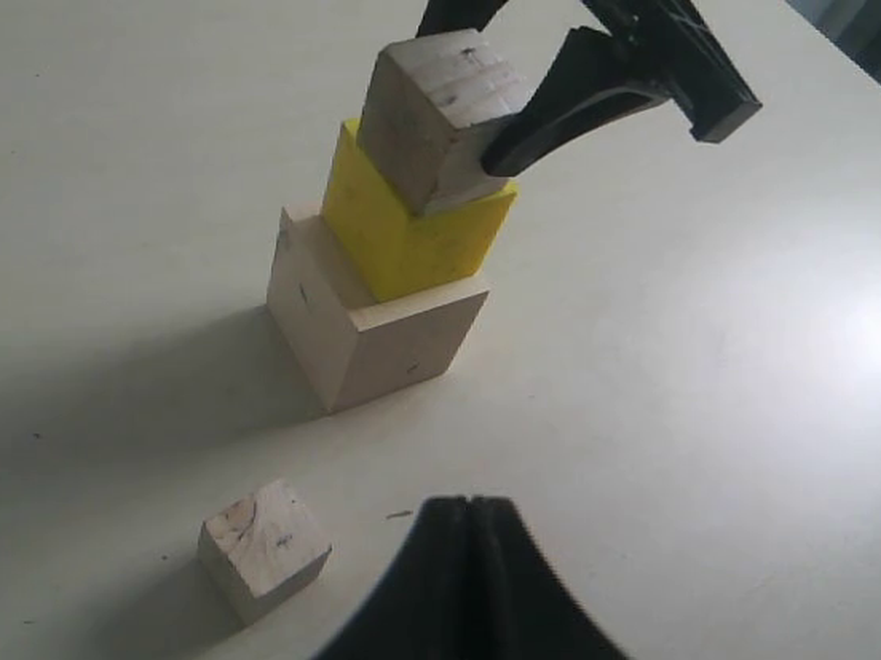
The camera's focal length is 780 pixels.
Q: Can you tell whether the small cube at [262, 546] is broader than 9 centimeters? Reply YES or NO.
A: NO
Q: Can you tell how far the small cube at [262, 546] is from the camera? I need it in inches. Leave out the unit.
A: 13
